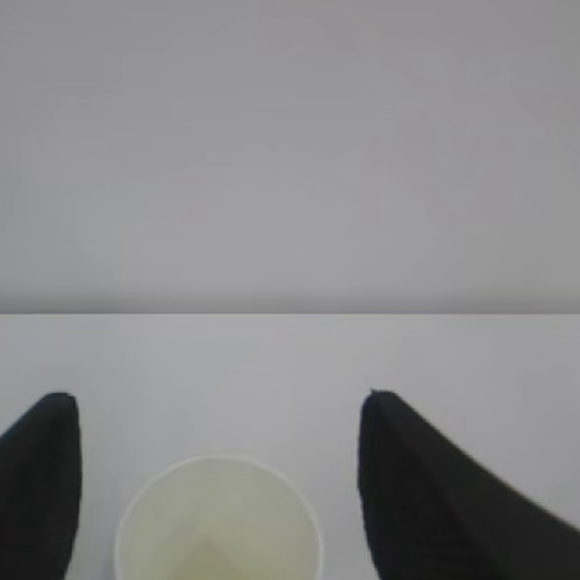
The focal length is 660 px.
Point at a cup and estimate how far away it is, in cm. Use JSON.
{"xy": [221, 537], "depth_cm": 33.6}
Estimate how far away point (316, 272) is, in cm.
55.0
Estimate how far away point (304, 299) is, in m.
0.570
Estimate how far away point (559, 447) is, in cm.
44.8
